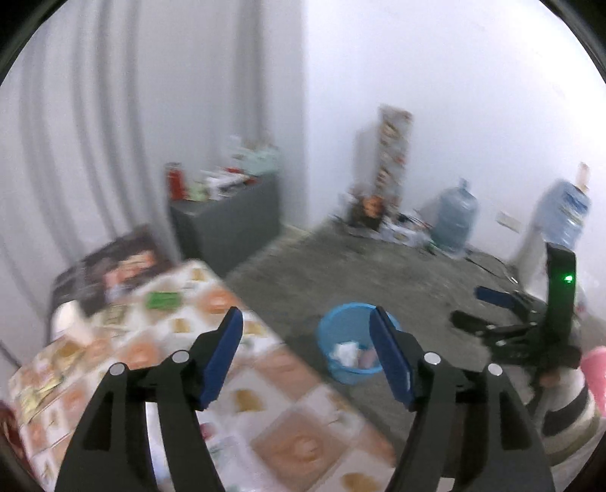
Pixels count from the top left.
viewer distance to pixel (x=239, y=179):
1.122 m
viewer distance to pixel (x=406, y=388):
0.065 m
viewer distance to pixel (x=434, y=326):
0.883 m
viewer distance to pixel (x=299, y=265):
1.242 m
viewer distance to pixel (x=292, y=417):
0.260 m
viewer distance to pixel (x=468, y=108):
0.917 m
